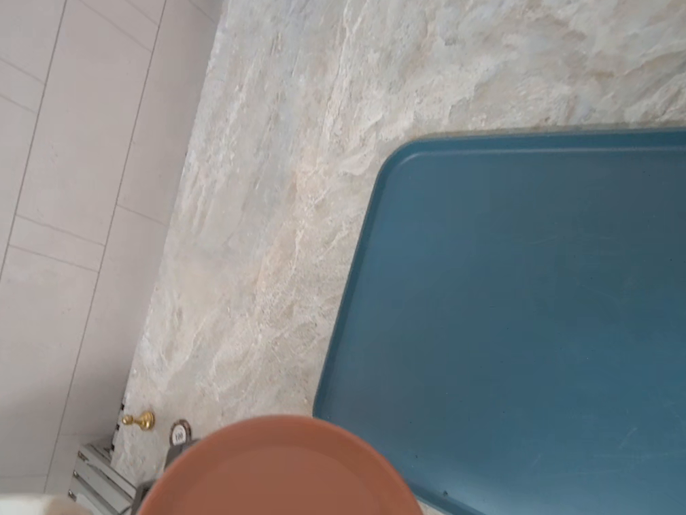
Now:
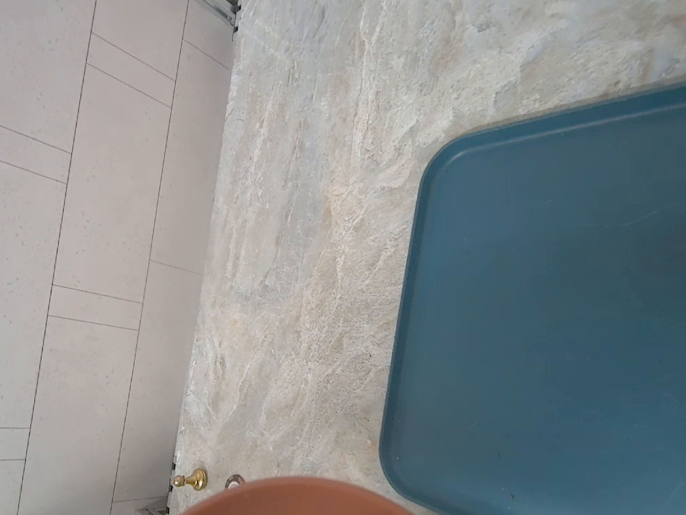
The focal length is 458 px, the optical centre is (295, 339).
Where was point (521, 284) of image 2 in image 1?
[448, 279]
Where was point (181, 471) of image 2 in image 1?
[130, 411]
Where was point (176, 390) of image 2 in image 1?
[131, 335]
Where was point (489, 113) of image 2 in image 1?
[444, 123]
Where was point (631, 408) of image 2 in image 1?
[515, 393]
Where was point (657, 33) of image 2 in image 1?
[583, 83]
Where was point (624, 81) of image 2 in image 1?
[552, 118]
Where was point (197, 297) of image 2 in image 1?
[160, 247]
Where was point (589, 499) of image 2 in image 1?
[473, 463]
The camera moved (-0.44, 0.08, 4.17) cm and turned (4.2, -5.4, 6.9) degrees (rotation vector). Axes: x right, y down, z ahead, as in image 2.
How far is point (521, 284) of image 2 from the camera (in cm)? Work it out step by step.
Same point in image 1: (448, 279)
Lens distortion: small
Corrected for the turn = (448, 279) rotated by (-4.2, 5.4, -6.9) degrees = (489, 290)
Shift in x = 489 - 521 = -32 px
Pixels from centre = 489 - 295 = 194 px
Depth = (focal length * move right - pixels from centre * move ahead) / shift = (458 * (-0.44) - 194 * 4.17) / (-32) = (-201.52 - 808.98) / (-32) = -1010.5 / (-32) = 31.6 cm
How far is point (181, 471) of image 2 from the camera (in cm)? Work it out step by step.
Same point in image 1: (130, 411)
Lens distortion: small, but non-square pixels can throw off triangulation
Estimated depth ~ 62.6 cm
